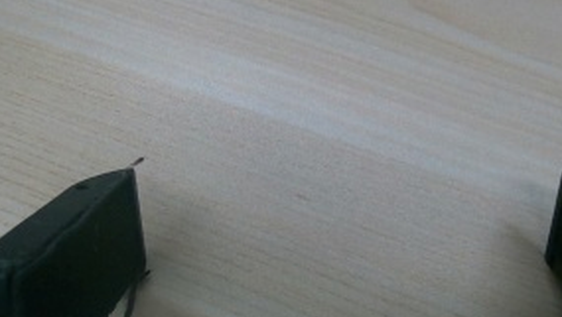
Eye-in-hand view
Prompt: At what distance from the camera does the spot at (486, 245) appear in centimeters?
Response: about 10.7 cm

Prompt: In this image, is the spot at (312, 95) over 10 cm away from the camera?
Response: yes

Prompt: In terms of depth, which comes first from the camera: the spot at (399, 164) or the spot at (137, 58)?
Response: the spot at (399, 164)

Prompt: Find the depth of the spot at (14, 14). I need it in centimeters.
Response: about 15.1 cm

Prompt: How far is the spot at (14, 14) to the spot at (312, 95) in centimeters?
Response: about 10.7 cm

